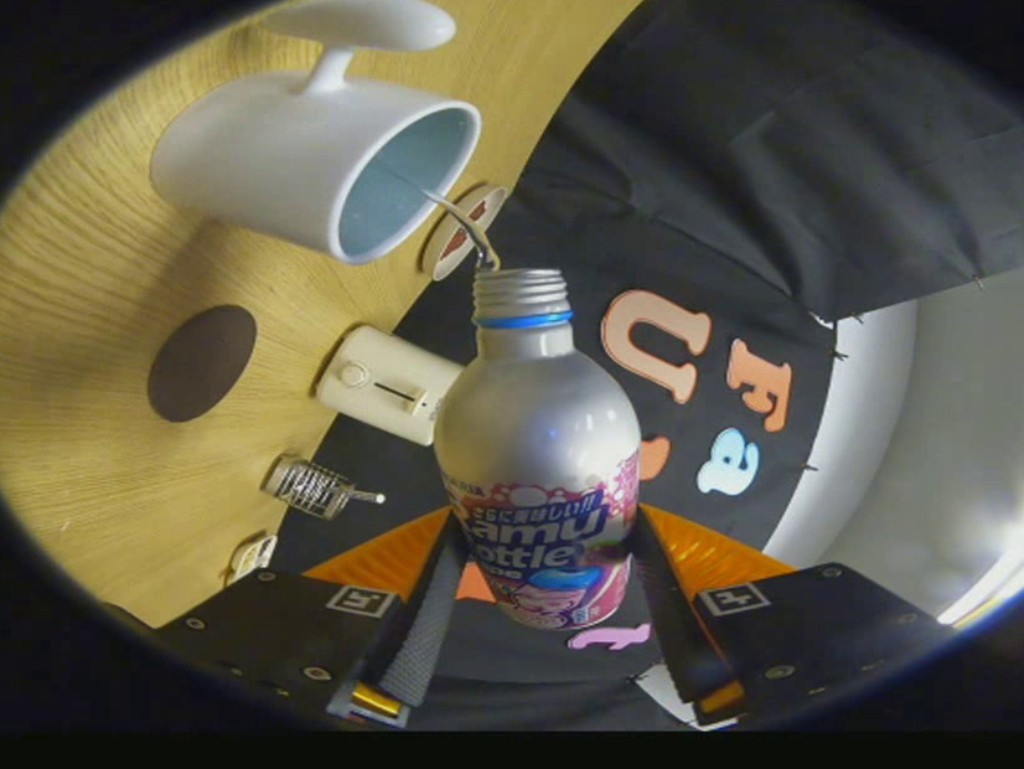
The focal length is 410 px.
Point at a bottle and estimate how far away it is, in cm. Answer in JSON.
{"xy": [534, 431], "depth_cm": 10.3}
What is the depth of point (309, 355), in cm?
41.3
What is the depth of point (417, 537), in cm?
11.6
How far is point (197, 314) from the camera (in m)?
0.18
